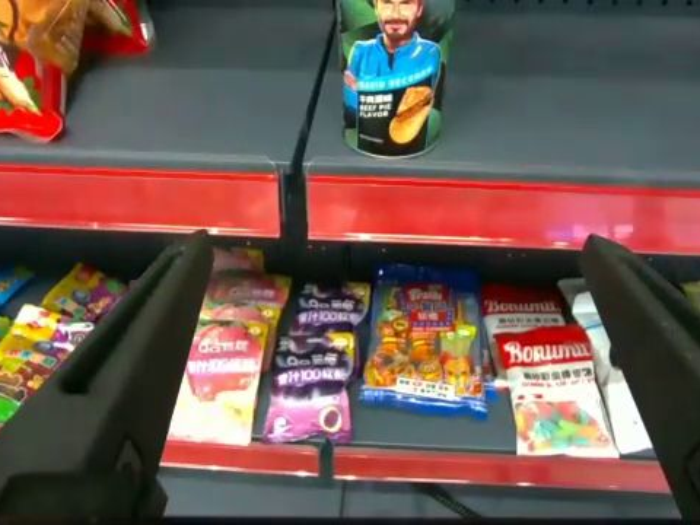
> Camera-to-spot at pixel (691,344) range in inches? Digits only.
3.4
> How far is the spot at pixel (691,344) located from the spot at pixel (96,75) in inches? Digits only.
17.7
> Between the spot at pixel (25,493) and the spot at pixel (220,419), which is nearer the lens?
spot at pixel (25,493)
> Depth reading at the spot at pixel (492,480) in inches? Digits only.
23.3
> Please report the distance between the lens and the spot at pixel (546,336). (Unit: inches) Digits only.
25.2
> Is the spot at pixel (96,75) located more distant from the camera compared to the spot at pixel (428,382)?
no
